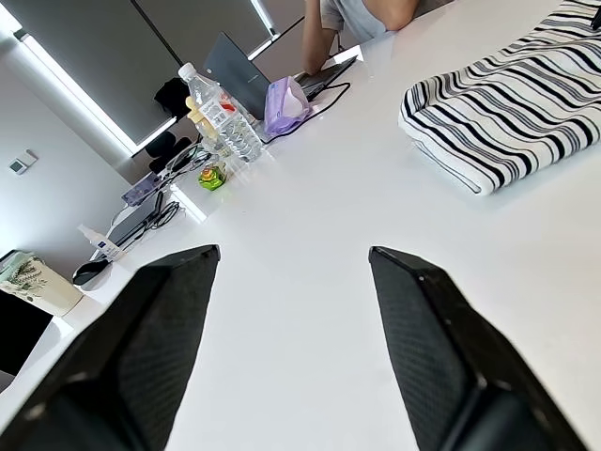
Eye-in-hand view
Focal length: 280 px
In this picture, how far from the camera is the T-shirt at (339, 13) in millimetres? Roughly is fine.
868 mm
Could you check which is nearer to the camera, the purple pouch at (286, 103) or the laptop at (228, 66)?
the purple pouch
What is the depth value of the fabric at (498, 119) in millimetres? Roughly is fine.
230 mm
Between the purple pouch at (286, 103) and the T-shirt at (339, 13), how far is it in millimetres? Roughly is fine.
494 mm
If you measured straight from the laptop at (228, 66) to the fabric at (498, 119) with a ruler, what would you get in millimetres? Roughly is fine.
735 mm
